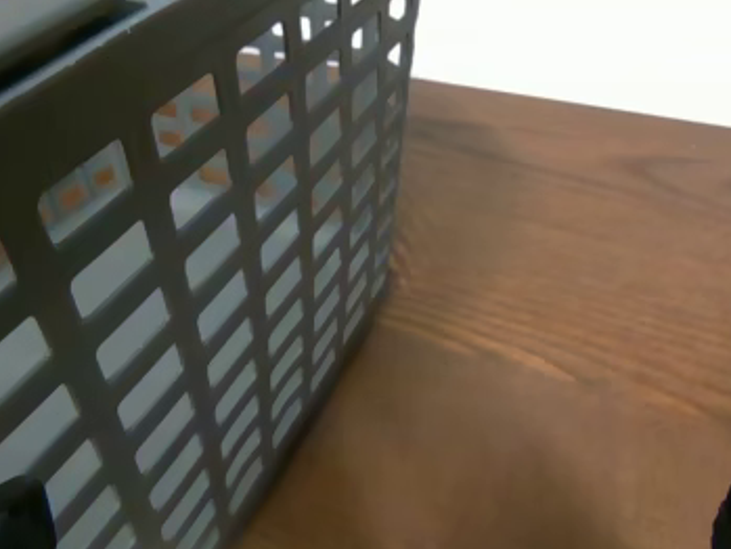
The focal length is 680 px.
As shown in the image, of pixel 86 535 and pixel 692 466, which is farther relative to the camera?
pixel 692 466

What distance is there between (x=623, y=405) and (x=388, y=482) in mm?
141

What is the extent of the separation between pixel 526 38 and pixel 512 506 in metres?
0.454

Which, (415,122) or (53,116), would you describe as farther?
(415,122)

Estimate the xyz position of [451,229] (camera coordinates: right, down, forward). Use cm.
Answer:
(6.4, -3.4, 50.6)

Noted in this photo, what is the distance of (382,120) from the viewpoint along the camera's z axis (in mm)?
301

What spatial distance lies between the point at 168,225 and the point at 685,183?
1.578 ft

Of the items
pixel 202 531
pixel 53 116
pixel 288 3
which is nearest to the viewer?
pixel 53 116

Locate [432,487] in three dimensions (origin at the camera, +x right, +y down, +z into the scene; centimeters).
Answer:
(3.4, 10.8, 34.7)

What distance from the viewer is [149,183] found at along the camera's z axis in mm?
160

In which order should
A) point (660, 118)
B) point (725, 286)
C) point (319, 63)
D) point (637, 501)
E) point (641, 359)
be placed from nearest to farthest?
point (319, 63)
point (637, 501)
point (641, 359)
point (725, 286)
point (660, 118)

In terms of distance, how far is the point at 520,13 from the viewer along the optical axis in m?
0.620

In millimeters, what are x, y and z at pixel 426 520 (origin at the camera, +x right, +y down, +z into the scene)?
(30, 121, 334)

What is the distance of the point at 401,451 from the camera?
36.3 cm

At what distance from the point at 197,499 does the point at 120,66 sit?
0.567ft

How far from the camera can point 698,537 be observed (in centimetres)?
32.0

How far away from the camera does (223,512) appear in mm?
279

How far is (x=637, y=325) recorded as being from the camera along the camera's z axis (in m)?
0.425

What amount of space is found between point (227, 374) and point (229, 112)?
0.095 m

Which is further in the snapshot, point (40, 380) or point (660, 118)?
point (660, 118)

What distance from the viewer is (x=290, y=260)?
25.4cm

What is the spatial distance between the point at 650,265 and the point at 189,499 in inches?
13.95

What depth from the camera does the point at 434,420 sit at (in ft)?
1.237
